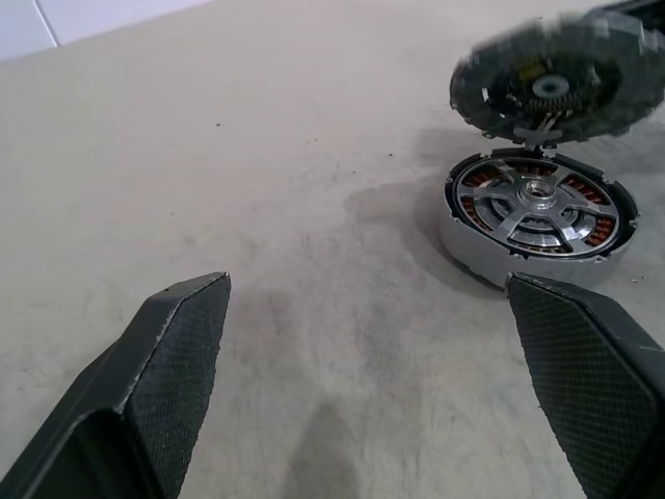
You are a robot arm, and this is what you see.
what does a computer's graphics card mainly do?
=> it mainly renders the images and video that get shown on the screen.
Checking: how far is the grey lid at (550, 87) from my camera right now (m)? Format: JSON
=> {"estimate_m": 0.175}
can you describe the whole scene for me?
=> a pale, slightly scuffed surface fills most of the view, with a few small specks scattered on it. on the right there's a round metal motor with coppery windings and a spoked centre, and a dark disc-shaped cover with some electronics is raised above it. two textured gripper fingers reach in from the bottom corners.
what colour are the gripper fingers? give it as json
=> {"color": "black"}
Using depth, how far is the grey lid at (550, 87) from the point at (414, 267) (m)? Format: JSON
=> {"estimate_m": 0.101}
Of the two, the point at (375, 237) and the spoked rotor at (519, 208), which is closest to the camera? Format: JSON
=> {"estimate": "spoked rotor at (519, 208)"}
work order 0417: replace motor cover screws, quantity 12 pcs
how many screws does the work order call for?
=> it calls for 12 pcs.
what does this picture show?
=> an opened round motor with its cover lifted off sits on a pale surface, with two dark gripper fingers in the foreground.
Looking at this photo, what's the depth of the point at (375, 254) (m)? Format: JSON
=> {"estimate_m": 0.217}
